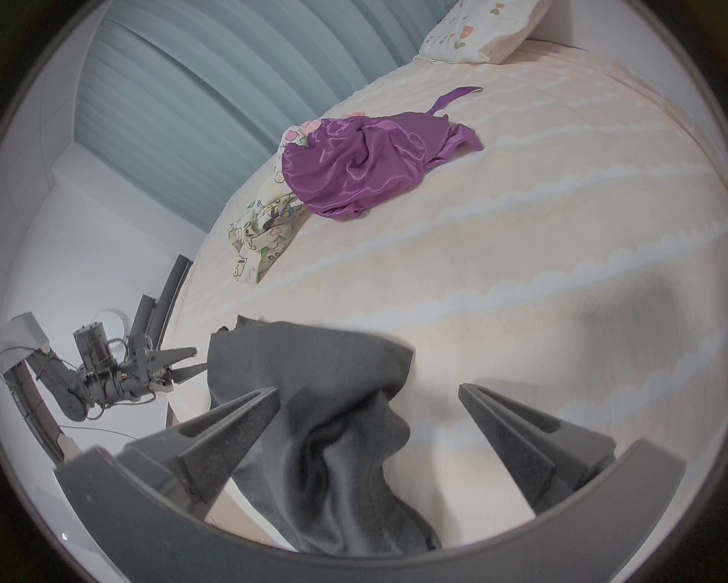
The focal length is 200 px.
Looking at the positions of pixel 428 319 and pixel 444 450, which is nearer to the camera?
pixel 444 450

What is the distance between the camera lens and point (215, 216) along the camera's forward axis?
1922 millimetres

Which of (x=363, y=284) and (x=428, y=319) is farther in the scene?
(x=363, y=284)

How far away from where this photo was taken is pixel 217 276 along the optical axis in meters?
0.503

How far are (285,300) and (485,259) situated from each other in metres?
0.216

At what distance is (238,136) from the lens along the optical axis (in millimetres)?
1130

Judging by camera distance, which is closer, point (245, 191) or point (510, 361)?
point (510, 361)

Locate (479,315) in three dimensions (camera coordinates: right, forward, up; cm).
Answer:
(7.3, 11.2, -1.5)

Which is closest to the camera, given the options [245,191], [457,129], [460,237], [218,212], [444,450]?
[444,450]

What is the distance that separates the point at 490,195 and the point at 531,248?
6.0 cm

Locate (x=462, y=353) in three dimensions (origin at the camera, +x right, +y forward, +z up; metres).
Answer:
(0.060, 0.109, -0.037)

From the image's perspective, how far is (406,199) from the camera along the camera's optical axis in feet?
0.618

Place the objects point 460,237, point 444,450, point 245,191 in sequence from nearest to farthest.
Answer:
1. point 444,450
2. point 460,237
3. point 245,191

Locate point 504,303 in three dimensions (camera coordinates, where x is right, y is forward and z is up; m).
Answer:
(0.087, 0.105, -0.007)

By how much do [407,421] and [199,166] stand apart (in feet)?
7.711

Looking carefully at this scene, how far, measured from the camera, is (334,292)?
0.628 ft

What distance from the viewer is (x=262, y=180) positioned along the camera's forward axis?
2.537ft

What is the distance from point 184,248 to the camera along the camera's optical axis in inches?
77.31

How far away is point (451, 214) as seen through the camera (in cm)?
15.2

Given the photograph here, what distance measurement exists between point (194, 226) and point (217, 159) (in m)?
1.236

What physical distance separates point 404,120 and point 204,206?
101.68 inches

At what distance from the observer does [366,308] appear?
0.163 meters

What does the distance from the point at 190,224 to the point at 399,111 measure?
2.938m
